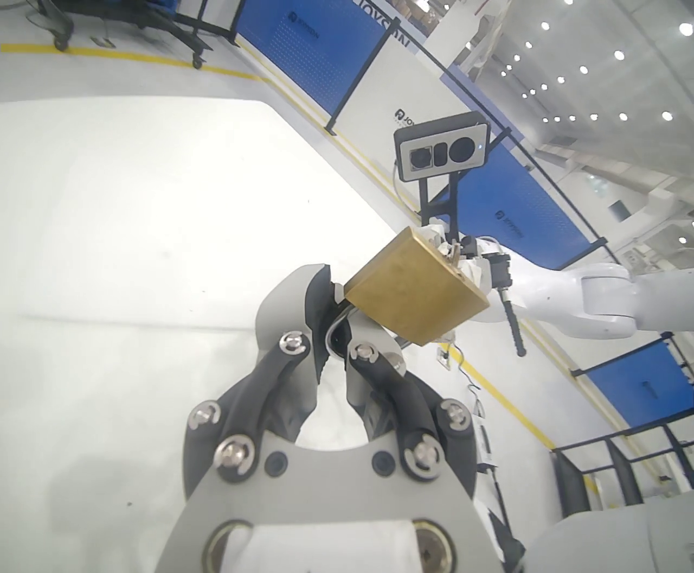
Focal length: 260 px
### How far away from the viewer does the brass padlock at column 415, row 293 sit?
Measured from the camera, the brass padlock at column 415, row 293 is 4 inches away.

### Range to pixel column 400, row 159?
The camera depth at pixel column 400, row 159 is 8 inches.

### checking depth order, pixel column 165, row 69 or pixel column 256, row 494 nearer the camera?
Between pixel column 256, row 494 and pixel column 165, row 69, the nearer to the camera turns out to be pixel column 256, row 494.

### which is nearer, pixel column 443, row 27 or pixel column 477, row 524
Of pixel column 477, row 524 and pixel column 443, row 27, the one nearer the lens is pixel column 477, row 524.

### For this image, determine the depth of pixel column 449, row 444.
Along the camera's viewing axis, pixel column 449, row 444 is 3 inches out.

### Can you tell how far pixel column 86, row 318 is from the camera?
From the viewpoint of this photo, pixel column 86, row 318 is 7 inches away.

